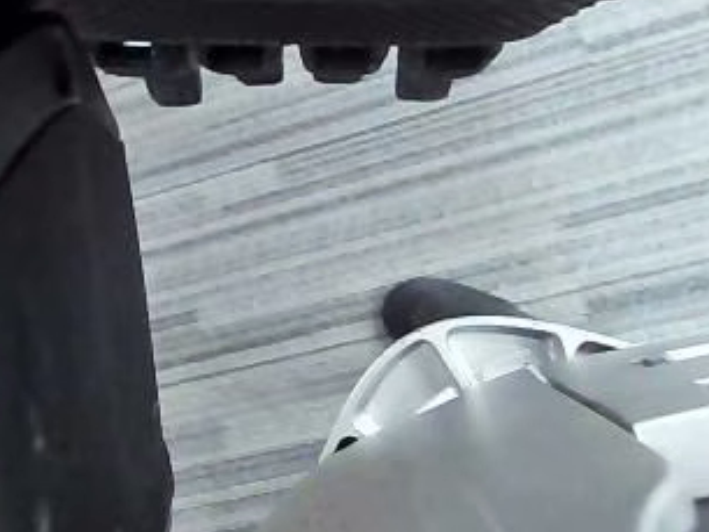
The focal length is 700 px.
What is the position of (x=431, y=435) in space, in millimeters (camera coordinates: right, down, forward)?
(9, 21, 92)

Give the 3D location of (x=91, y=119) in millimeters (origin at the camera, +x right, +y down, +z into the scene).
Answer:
(-25, -14, 65)

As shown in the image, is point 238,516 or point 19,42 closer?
point 19,42

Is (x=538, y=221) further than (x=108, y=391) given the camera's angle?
Yes

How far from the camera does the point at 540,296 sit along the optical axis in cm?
59.9

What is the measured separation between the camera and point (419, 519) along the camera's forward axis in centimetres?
7.4

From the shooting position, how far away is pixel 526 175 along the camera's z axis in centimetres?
60.5

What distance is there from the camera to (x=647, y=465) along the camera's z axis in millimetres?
72

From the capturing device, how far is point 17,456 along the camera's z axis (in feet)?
0.168

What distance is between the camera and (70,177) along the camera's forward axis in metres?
0.060

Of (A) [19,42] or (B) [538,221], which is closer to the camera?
(A) [19,42]

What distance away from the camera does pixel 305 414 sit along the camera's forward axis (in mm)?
623

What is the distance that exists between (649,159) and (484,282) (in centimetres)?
15.7

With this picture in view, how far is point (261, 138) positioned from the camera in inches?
25.34

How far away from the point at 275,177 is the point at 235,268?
0.300 ft

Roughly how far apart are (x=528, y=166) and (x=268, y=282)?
241mm

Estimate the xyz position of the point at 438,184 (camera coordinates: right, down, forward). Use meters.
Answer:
(0.070, -0.070, 0.616)

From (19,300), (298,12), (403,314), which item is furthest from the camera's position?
(403,314)

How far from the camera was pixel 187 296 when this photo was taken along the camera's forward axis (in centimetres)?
64.6

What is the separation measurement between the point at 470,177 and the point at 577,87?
0.361 ft

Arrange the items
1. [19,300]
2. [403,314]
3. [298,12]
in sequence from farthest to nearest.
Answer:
1. [403,314]
2. [298,12]
3. [19,300]
